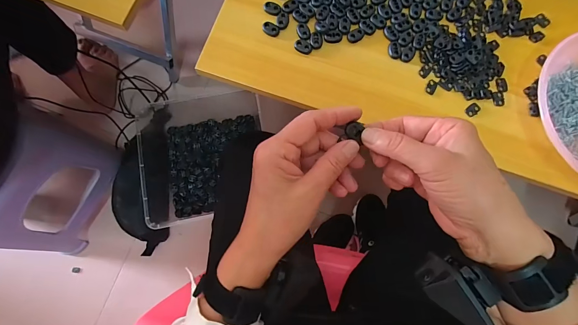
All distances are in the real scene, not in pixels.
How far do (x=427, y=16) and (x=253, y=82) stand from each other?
0.761 feet

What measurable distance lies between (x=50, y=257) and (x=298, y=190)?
0.820 metres

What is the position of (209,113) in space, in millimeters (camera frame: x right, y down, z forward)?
(-228, -140, 861)

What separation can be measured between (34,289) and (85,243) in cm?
17.6

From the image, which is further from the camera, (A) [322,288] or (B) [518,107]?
(A) [322,288]

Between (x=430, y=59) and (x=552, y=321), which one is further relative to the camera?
(x=430, y=59)

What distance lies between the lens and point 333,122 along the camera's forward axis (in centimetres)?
24.4

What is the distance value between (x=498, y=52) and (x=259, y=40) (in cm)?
29.5

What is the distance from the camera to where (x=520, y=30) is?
374 mm

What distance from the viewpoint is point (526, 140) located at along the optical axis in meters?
0.353

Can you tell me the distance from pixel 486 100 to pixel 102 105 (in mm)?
852

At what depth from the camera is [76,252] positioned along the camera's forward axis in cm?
75.4

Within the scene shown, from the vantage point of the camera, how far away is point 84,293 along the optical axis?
76.1 cm

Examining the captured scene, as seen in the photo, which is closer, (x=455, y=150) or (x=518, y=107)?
(x=455, y=150)

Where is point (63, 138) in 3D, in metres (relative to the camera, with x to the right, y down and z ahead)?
(-0.450, -0.048, 0.599)

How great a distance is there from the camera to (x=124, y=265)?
2.525 ft

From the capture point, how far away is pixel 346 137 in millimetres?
253

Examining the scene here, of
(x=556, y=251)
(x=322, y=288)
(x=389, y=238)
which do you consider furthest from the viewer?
(x=389, y=238)

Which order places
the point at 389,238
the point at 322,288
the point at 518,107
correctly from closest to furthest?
the point at 518,107
the point at 322,288
the point at 389,238

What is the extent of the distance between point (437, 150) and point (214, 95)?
738 millimetres

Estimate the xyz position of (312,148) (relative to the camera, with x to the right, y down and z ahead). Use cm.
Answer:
(2.0, -1.1, 25.4)

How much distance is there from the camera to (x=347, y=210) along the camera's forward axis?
0.811 metres

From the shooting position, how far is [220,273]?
9.49 inches
